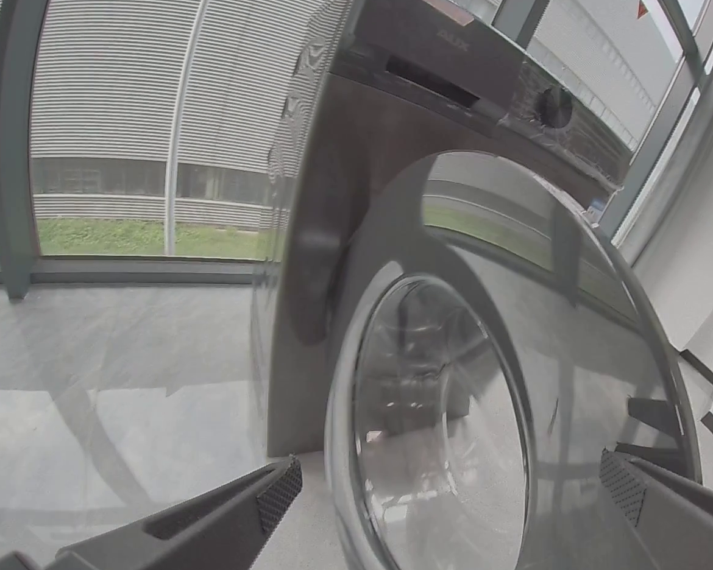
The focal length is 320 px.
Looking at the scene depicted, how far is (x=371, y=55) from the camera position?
278 millimetres

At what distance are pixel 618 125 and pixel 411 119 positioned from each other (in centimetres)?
185.1

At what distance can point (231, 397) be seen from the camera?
78.2 centimetres

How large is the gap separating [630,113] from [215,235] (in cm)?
220.2

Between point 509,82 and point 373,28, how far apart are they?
0.179 meters

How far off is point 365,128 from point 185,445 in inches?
28.23

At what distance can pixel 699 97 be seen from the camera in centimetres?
113.4

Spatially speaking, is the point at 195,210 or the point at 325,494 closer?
the point at 325,494

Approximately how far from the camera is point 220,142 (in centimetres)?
95.3

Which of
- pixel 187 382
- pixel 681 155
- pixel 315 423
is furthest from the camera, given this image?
pixel 681 155

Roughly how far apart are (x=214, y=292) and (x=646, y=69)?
2421 mm

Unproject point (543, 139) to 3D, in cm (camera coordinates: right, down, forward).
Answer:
(25.3, -21.5, 37.6)

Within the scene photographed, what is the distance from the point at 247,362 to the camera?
88.9cm

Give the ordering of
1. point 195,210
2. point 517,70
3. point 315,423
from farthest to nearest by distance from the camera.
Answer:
point 195,210 > point 315,423 > point 517,70

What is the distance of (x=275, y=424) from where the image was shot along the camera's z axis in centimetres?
57.7

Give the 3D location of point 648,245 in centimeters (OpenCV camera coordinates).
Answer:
(219.0, -34.8, 175.9)

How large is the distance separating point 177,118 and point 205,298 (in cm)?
56.9

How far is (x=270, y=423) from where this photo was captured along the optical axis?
0.570m

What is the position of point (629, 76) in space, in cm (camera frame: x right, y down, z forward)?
(136.2, -118.4, 110.6)

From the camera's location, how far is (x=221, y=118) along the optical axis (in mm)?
910

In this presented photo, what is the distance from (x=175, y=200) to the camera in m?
1.011

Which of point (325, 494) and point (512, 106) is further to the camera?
point (325, 494)

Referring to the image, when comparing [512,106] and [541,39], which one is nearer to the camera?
[512,106]
